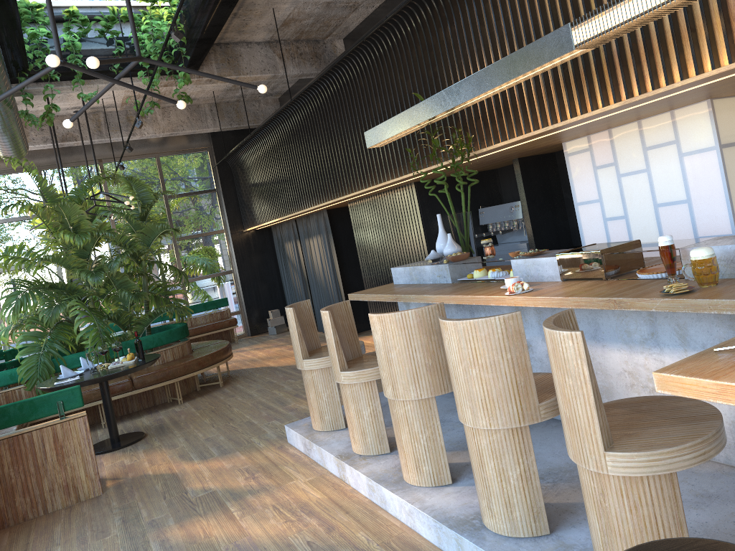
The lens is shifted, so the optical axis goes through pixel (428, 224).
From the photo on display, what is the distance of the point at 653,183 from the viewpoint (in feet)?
16.9

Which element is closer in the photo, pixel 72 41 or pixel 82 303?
pixel 72 41

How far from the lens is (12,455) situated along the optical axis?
4597mm

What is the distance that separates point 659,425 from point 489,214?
5351mm

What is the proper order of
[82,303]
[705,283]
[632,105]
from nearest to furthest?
[705,283]
[632,105]
[82,303]

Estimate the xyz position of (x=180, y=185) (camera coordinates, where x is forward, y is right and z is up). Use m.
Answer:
(12.21, -4.75, 0.75)

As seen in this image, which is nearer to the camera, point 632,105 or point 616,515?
point 616,515

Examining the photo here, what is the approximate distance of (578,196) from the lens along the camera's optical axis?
5899 millimetres

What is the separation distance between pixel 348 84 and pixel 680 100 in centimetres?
408

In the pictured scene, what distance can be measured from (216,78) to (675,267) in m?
2.97

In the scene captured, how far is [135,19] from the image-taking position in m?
7.55

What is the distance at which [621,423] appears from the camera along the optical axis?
230cm

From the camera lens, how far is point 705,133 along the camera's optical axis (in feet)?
15.3

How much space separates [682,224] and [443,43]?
2514 mm

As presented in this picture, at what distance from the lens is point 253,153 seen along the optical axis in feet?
36.1

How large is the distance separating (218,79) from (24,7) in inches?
169

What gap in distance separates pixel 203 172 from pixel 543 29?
9544 millimetres

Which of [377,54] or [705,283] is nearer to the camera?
[705,283]

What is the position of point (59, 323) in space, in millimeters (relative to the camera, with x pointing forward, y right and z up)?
(7717, -4459, -1195)

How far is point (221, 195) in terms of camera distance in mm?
12450

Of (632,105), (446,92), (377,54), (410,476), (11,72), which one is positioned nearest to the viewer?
(410,476)

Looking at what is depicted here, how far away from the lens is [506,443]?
2.74 meters

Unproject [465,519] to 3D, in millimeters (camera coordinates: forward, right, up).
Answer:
(3016, 178, -1395)
